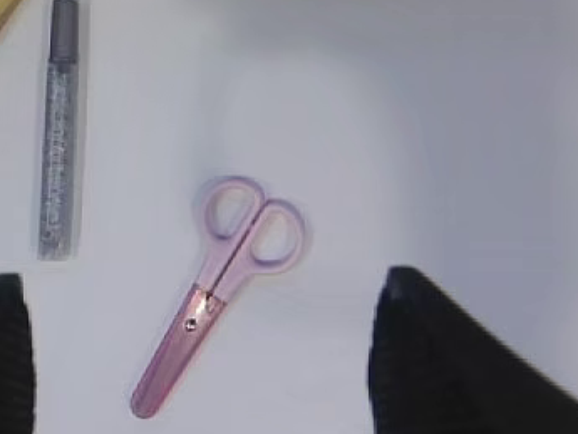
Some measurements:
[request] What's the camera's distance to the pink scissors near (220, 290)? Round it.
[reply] ~0.39 m.
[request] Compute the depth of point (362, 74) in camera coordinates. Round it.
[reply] ~0.39 m.
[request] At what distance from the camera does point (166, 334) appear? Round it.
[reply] ~0.40 m.
